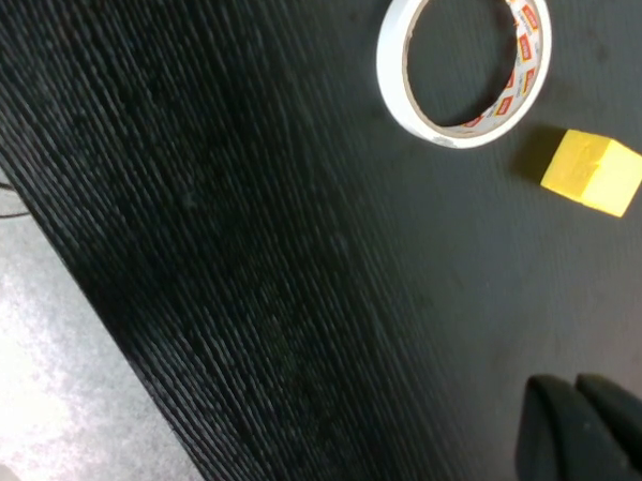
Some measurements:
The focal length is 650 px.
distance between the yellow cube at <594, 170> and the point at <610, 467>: 0.342m
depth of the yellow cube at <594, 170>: 0.393m
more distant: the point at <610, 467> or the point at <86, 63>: The point at <86, 63>
